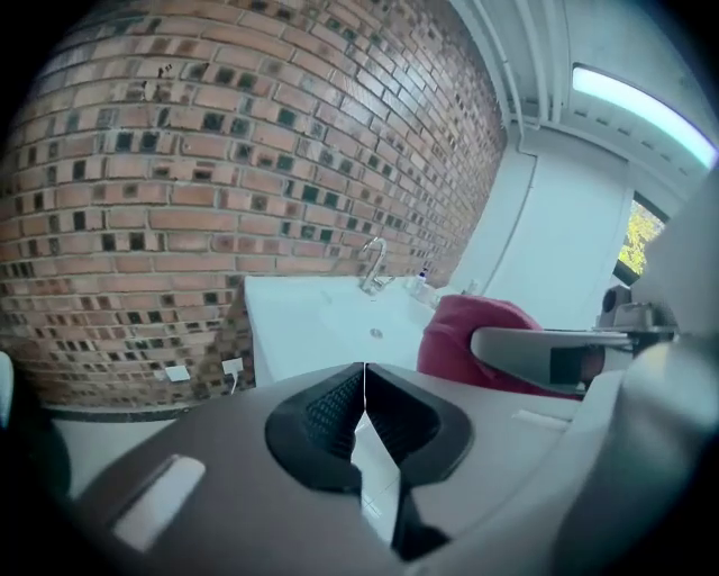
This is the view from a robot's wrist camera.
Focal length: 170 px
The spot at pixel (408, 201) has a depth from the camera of 737 millimeters.
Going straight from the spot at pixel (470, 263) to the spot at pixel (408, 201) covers 1229 millimeters.
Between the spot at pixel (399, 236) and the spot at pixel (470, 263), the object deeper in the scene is the spot at pixel (470, 263).
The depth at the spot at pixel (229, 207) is 352 millimeters.
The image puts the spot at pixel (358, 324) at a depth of 590 millimeters.
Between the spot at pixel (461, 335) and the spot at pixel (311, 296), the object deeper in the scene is the spot at pixel (311, 296).
